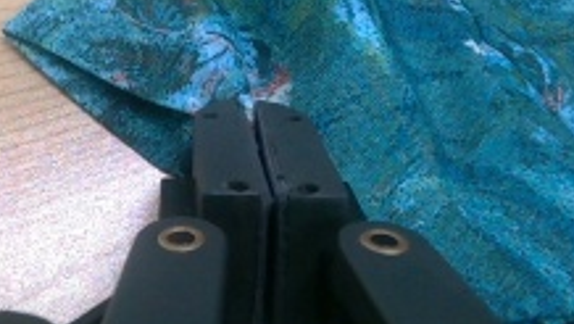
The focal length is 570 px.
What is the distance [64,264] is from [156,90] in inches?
1.33

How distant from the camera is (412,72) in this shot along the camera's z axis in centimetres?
12.7

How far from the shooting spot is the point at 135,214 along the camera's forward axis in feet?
0.338

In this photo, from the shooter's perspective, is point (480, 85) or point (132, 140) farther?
point (480, 85)

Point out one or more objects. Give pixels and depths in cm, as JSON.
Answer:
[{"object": "sleeve", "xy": [164, 61], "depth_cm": 10.0}]

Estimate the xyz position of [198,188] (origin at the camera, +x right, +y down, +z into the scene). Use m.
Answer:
(-0.012, 0.004, 0.080)

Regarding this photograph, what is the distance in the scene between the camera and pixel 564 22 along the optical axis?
6.47 inches

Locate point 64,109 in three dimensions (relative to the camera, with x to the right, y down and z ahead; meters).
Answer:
(-0.043, -0.010, 0.106)

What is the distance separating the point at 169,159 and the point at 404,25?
6.8cm

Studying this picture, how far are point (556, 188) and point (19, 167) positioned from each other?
3.89 inches

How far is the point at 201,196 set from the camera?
0.258 ft

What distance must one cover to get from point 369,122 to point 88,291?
0.058 meters

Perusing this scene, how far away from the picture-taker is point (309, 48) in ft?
0.375

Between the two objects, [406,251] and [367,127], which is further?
[367,127]

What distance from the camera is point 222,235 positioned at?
2.90 inches

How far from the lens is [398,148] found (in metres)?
0.106

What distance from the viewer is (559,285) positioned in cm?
10.5

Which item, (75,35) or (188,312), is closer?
(188,312)
